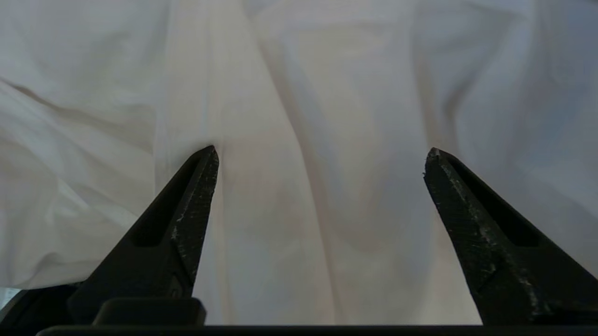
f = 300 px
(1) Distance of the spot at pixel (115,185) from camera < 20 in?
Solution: Yes.
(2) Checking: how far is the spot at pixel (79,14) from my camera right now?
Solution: Roughly 7.2 in.
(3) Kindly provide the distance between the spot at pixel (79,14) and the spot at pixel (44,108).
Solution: Roughly 3.2 in.
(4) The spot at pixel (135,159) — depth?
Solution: Roughly 9.3 in.
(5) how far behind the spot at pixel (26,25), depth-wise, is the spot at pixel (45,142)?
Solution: Roughly 1.5 in.
